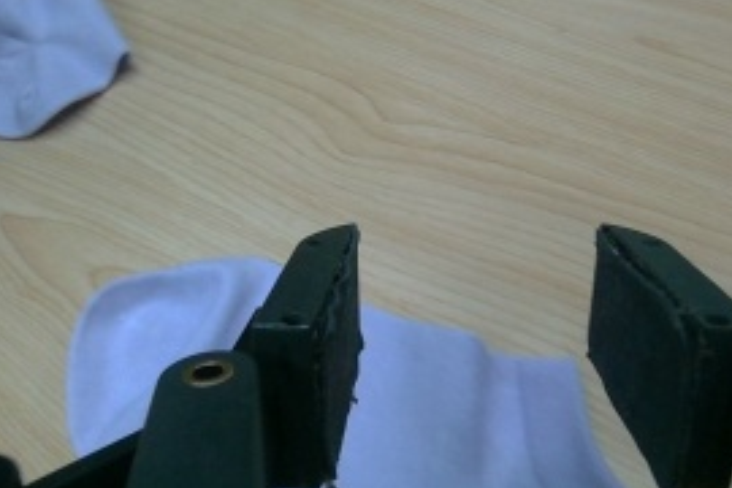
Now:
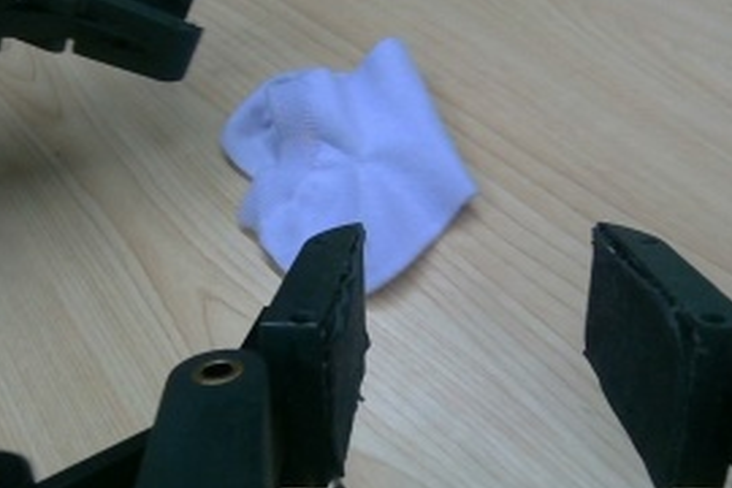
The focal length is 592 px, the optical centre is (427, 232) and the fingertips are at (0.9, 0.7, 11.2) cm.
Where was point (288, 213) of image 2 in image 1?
out of view
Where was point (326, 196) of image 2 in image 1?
[12, 73]
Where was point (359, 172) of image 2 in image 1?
[37, 52]
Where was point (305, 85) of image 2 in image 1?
out of view
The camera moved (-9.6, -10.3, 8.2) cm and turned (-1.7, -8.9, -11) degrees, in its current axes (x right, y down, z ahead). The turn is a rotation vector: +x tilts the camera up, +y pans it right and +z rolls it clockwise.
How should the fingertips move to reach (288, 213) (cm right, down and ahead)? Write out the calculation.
Same point in image 1: out of view, so can't triangulate
Depth by eye ≈ 21.9 cm
Right of the camera = (x - centre x) × depth / focal length = (288 - 427) × 21.9 / 592 = -5.1 cm
Down from the camera = (y - centre y) × depth / focal length = (213 - 232) × 21.9 / 592 = -0.7 cm
From the fingertips = (right, down, depth) - fingertips = (-5.1, -0.7, 21.9) - (0.9, 0.7, 11.2) = (-6.0, -1.4, 10.7) cm
If I closed now, would that point be between the fingertips? no
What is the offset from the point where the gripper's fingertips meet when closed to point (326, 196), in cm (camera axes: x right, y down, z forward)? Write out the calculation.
Same point in image 1: (12, 73)
Lens distortion: small
Without the rotation = (12, 73) rotated by (1.7, 8.9, 11) degrees = (168, 6)
Disparity in y = 6 - 196 = -190 px
Pixels from centre = 6 - 232 = -226 px
Depth = (focal length × move down - pixels from centre × move ahead) / disparity = (592 × (-10.3) - (-226) × 8.2) / (-190) = (-6097.6 - (-1853.2)) / (-190) = -4244.4 / (-190) = 22.3 cm
Right of the camera = (x - centre x) × depth / focal length = (326 - 427) × 22.3 / 592 = -3.8 cm
Down from the camera = (y - centre y) × depth / focal length = (196 - 232) × 22.3 / 592 = -1.4 cm
From the fingertips = (right, down, depth) - fingertips = (-3.8, -1.4, 22.3) - (0.9, 0.7, 11.2) = (-4.7, -2.1, 11.1) cm
If I closed now, would that point be between the fingertips? no
